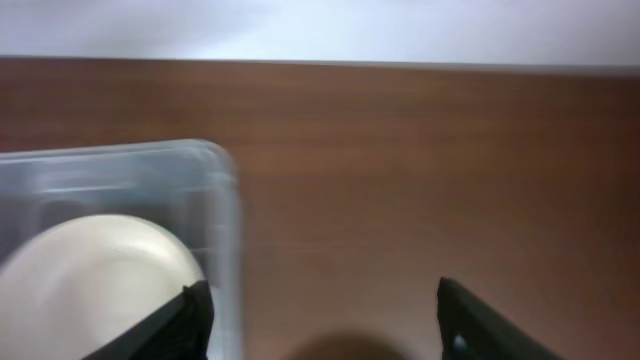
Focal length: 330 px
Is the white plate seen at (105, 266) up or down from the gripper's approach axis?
down
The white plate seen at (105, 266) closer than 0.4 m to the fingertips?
yes
